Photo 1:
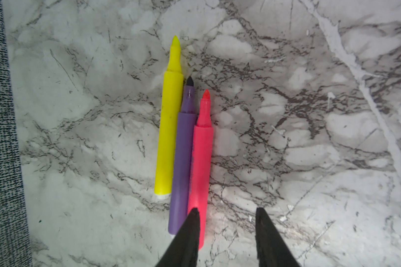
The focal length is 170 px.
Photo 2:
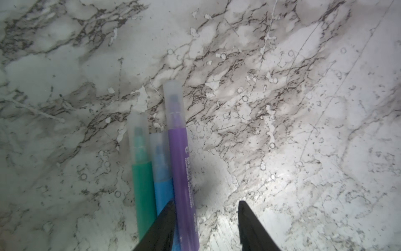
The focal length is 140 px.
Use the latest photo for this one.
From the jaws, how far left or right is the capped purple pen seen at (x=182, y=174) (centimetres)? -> Best guess: 1.8 cm to the left.
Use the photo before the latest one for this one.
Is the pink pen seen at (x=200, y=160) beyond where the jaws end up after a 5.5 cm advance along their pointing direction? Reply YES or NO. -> NO
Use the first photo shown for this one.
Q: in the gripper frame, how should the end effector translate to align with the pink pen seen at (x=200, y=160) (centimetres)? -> It needs 1.9 cm to the left and 0.6 cm up.
